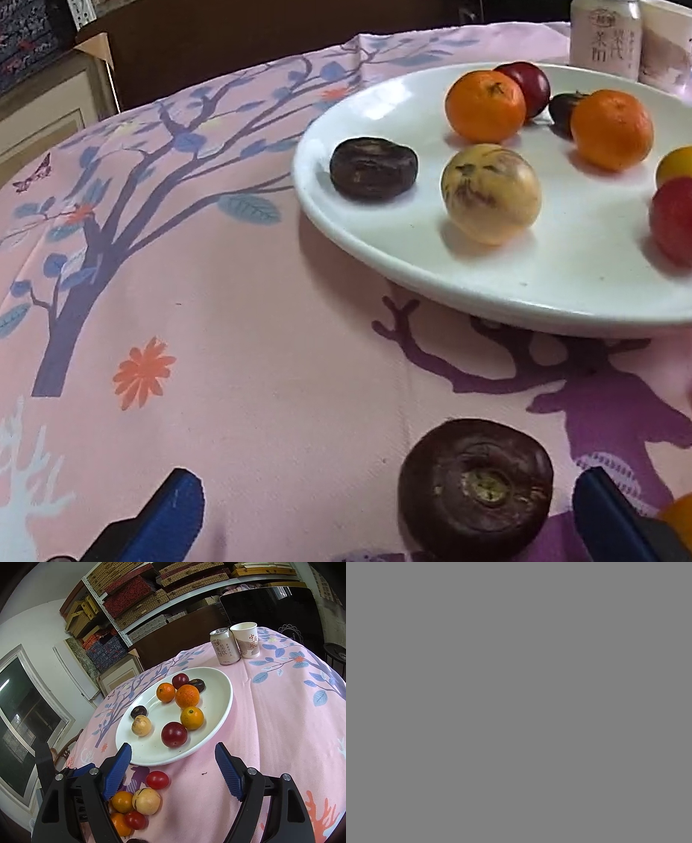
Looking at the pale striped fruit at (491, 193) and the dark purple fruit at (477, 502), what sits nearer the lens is the dark purple fruit.
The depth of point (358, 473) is 130 millimeters.
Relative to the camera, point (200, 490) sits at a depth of 108 millimeters.
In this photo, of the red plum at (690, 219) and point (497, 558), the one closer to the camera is point (497, 558).
